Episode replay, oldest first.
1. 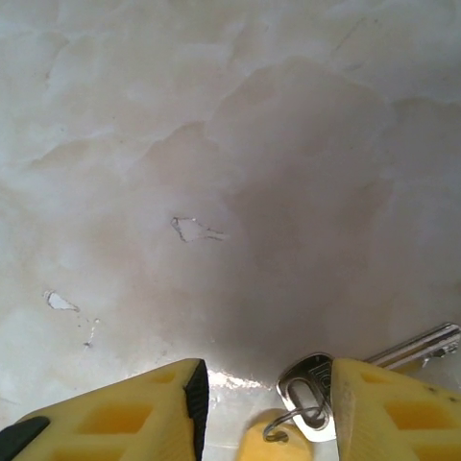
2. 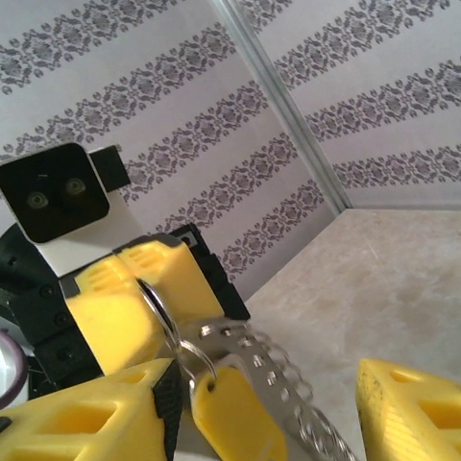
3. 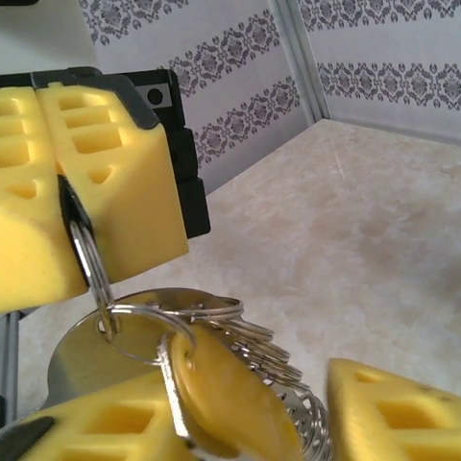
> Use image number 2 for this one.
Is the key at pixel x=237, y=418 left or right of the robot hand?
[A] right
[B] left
B
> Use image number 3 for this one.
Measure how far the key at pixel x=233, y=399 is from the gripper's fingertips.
2.3 centimeters
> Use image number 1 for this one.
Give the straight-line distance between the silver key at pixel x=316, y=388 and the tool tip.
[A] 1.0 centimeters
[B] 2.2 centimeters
B
